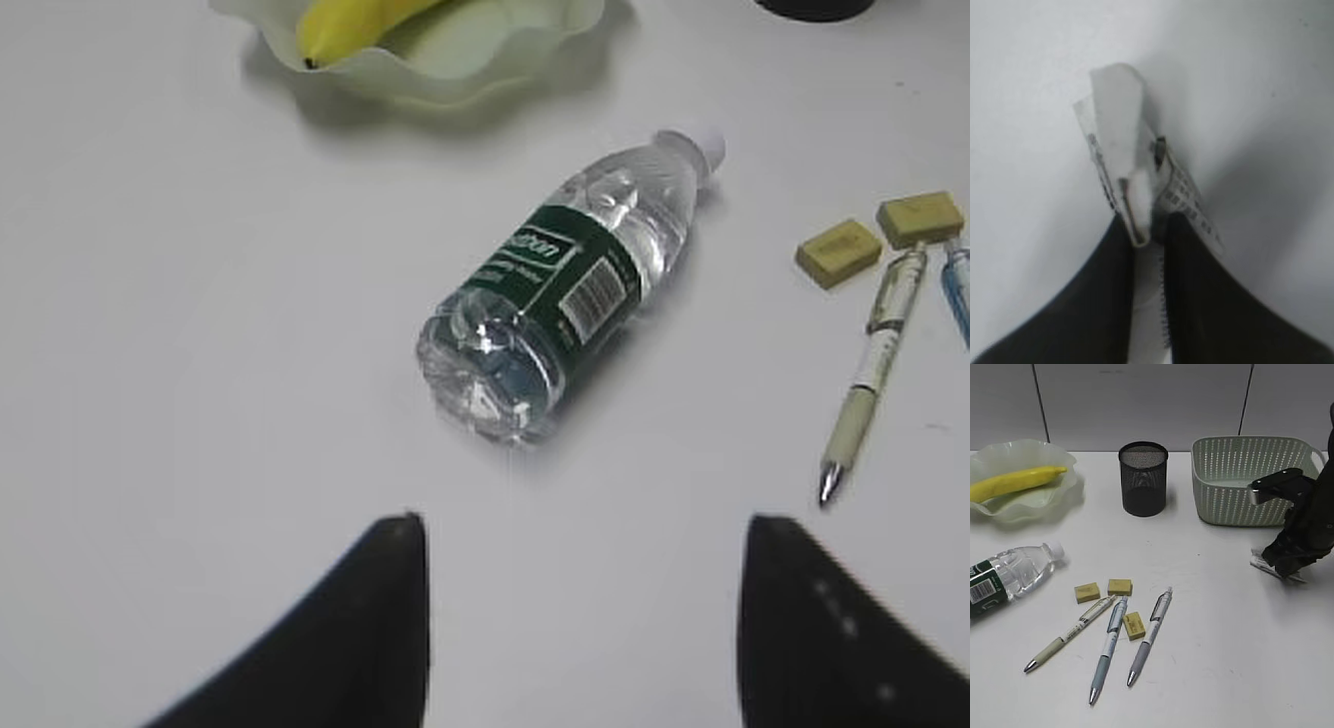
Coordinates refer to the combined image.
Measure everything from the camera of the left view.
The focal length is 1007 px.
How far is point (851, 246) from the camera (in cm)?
44.9
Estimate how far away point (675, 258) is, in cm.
42.9
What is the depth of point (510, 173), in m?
0.496
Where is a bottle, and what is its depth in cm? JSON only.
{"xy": [564, 286], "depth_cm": 38.0}
